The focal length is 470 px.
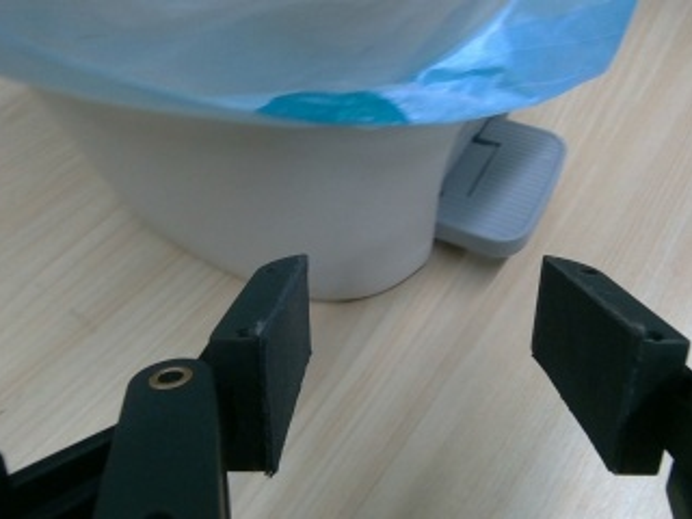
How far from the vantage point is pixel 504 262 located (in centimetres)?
20.0

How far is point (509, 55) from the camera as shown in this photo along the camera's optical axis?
10.9 centimetres

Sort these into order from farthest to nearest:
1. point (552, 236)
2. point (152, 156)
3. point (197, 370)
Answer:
point (552, 236) → point (152, 156) → point (197, 370)

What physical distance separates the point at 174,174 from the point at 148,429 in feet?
0.36

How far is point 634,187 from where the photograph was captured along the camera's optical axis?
21.5cm

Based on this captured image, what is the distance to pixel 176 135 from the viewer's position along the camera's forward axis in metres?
0.13

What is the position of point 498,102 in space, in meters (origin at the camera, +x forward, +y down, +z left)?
(0.104, -0.035, -0.035)

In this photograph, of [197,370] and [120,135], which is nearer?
[197,370]

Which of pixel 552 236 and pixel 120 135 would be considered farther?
pixel 552 236

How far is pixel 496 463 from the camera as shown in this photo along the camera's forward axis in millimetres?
155

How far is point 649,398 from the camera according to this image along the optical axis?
0.07 metres

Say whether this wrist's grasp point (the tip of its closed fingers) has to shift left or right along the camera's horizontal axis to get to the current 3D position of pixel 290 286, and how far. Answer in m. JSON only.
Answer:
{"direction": "left", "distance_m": 0.029}

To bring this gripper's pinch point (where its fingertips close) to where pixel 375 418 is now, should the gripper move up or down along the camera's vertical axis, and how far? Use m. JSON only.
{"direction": "down", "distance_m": 0.050}

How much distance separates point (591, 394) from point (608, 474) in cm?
9.4

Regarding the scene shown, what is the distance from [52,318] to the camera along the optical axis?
0.21 m

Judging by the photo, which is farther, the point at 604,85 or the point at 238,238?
the point at 604,85

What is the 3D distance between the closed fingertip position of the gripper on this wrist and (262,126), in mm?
56

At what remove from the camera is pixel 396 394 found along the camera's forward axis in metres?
0.17

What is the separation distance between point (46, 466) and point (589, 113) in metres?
0.27

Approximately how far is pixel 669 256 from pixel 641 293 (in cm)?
2.5

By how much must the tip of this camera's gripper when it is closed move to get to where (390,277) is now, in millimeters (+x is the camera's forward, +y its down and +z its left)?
(76, 0, 1)

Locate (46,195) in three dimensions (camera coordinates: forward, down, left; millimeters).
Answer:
(255, -33, 155)

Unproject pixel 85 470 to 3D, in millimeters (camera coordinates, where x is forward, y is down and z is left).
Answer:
(67, 29, 36)

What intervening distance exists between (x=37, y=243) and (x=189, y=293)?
0.09 metres

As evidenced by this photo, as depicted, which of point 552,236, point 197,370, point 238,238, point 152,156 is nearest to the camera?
point 197,370

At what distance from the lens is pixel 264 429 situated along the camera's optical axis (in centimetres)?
7.6

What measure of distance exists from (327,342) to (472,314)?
0.195 feet
